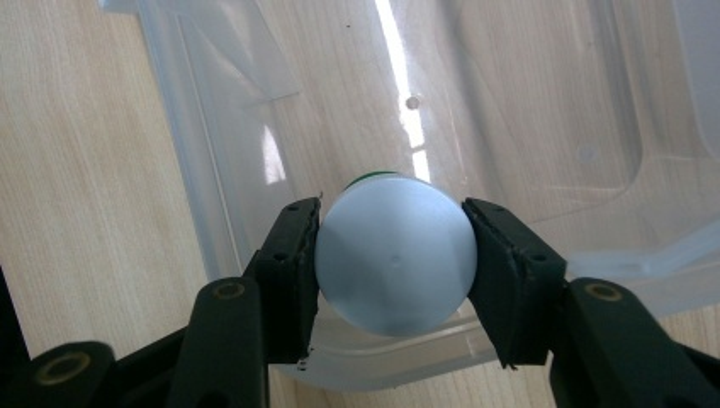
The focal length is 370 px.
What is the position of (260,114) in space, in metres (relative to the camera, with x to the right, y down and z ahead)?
(-0.048, -0.044, 0.181)

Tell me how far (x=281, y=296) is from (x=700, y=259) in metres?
0.222

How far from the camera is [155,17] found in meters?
0.177

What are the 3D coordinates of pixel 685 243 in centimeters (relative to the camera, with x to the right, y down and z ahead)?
(16.6, 2.1, 18.7)

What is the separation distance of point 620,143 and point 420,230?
0.157 metres

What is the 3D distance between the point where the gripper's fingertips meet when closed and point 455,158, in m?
0.086

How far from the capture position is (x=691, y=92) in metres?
0.184

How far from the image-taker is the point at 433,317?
8.7 cm

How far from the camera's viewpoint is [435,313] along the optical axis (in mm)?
86

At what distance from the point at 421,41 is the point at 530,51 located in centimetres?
5.4

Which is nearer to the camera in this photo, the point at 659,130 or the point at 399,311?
the point at 399,311

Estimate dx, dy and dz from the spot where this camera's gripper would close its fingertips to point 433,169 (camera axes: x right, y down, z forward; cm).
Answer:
(2.8, -2.4, 7.1)

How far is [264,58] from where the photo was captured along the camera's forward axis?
180 millimetres

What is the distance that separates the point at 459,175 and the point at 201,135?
12.9 cm

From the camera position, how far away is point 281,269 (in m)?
0.072

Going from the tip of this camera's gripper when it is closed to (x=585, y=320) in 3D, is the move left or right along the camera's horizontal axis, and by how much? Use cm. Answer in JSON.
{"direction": "right", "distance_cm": 2.8}

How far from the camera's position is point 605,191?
7.30 inches

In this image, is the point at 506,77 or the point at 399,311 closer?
the point at 399,311

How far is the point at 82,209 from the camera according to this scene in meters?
0.183

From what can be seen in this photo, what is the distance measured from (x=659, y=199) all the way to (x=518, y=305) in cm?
16.8

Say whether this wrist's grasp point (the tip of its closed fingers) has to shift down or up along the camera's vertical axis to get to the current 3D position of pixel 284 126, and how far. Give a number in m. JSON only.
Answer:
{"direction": "up", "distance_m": 0.044}

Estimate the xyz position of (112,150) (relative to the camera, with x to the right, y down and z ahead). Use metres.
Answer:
(-0.122, -0.026, 0.182)

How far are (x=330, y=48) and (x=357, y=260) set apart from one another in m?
0.130

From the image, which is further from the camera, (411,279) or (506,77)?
(506,77)

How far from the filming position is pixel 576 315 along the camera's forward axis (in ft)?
0.205
